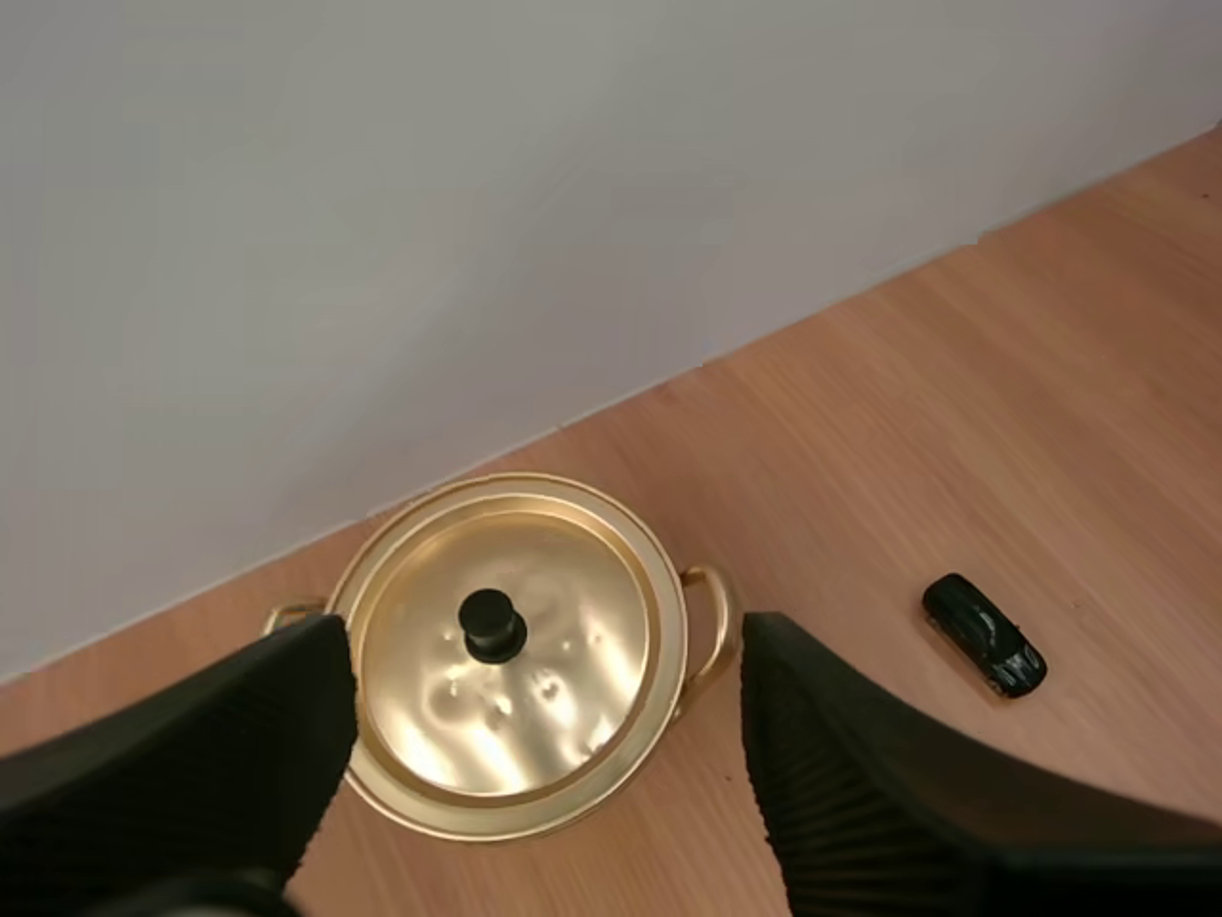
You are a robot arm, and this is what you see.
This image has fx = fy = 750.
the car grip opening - 2.9 centimeters.
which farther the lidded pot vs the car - The car.
